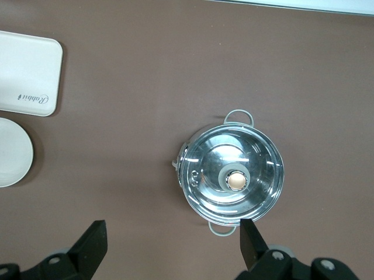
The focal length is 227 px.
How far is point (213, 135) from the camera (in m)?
0.577
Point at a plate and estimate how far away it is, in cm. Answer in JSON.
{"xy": [11, 152], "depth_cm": 64.8}
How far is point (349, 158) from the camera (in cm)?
66.1
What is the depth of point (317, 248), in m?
0.674
